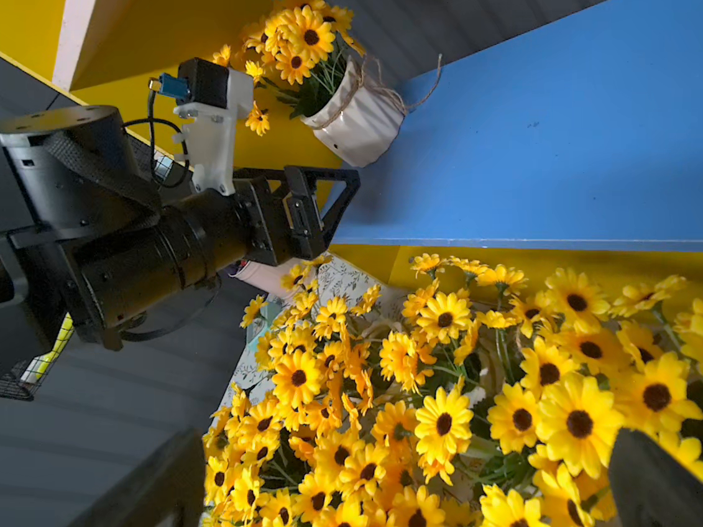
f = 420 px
What's the camera's distance to pixel (129, 167)? In mm, please. Just the number.
Answer:
274
Looking at this photo, is pixel (80, 61) or pixel (177, 342) farther from where the picture was taken?
Answer:
pixel (177, 342)
Could you work out the distance between pixel (177, 342) and pixel (129, 167)? In mm, please. Just the number.
Answer:
591
Pixel (146, 433) is how far from the camera? In mm, please. Just the number.
Answer:
794
Along the optical axis, what's the offset from pixel (328, 51) to pixel (356, 10)? In mm, please. Just the number.
Answer:
293
Between pixel (312, 500) and pixel (80, 61), how far is it? In mm, please. Just the number.
Answer:
344
What distance is pixel (312, 500) from the camera at? In mm, please. Just the number.
Answer:
342
